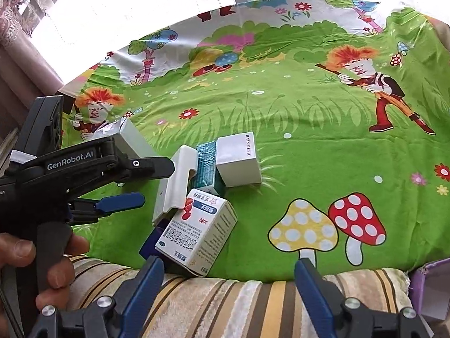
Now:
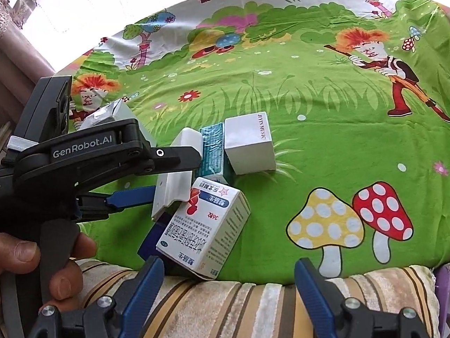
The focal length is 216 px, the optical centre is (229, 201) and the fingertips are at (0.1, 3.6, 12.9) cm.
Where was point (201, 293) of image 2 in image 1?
[190, 286]
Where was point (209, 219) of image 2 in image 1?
[200, 223]
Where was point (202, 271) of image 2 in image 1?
[193, 267]
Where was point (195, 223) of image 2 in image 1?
[189, 227]
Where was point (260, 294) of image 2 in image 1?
[240, 288]
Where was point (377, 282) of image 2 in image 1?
[345, 280]
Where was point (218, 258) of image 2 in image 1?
[208, 257]
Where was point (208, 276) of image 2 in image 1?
[199, 272]
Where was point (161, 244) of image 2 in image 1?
[159, 244]
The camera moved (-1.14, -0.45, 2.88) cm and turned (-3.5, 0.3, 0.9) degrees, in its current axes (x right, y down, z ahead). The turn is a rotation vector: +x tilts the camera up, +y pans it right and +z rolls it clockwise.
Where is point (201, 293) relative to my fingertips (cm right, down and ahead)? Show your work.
Match in image 1: (190, 286)
Lens distortion: small
Without the rotation = (190, 286) rotated by (3.5, -0.3, -0.9) degrees = (191, 272)
Parallax in y = 272 − 293 = -21 px
Pixels from centre = 272 − 201 = 71 px
Depth = (focal length × move down − pixels from centre × move ahead) ÷ parallax = (216 × (-0.45) − 71 × 2.88) ÷ (-21) = (-97.2 − 204.48) ÷ (-21) = -301.68 ÷ (-21) = 14.4 cm
Right of the camera ≈ -2.0 cm
Down from the camera ≈ 6.6 cm
From the fingertips = (right, down, depth) − fingertips = (-2.0, 6.6, 14.4) − (0.1, 3.6, 12.9) = (-2.1, 3.0, 1.5) cm
If I closed now, would that point be between the fingertips? no
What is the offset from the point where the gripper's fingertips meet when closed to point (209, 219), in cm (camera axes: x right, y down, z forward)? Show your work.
Match in image 1: (200, 223)
Lens distortion: small
Without the rotation = (200, 223) rotated by (3.5, -0.3, -0.9) degrees = (199, 210)
Parallax in x = 199 − 209 = -10 px
Pixels from centre = 199 − 229 = -30 px
Depth = (focal length × move right − pixels from centre × move ahead) ÷ parallax = (216 × (-1.14) − (-30) × 2.88) ÷ (-10) = (-246.24 − (-86.4)) ÷ (-10) = -159.84 ÷ (-10) = 16.0 cm
Right of the camera = (x − centre x) × depth ÷ focal length = (209 − 229) × 16.0 ÷ 216 = -1.5 cm
Down from the camera = (y − centre y) × depth ÷ focal length = (219 − 201) × 16.0 ÷ 216 = 1.3 cm
From the fingertips = (right, down, depth) − fingertips = (-1.5, 1.3, 16.0) − (0.1, 3.6, 12.9) = (-1.6, -2.3, 3.1) cm
If I closed now, would that point be between the fingertips? no
